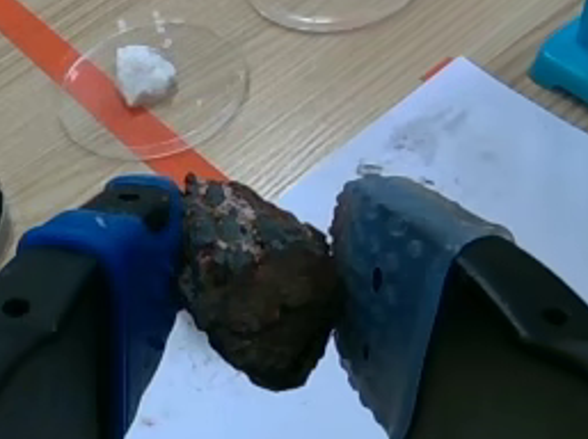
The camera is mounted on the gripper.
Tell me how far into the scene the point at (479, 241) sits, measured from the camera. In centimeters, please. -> 11.8 centimeters
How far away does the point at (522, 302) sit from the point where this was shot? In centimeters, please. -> 10.7 centimeters
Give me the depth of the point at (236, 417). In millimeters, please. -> 315 millimeters
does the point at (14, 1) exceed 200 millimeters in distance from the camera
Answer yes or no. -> yes
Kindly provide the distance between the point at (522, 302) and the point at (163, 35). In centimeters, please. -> 36.4 centimeters
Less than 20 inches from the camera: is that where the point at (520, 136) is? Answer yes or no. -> yes
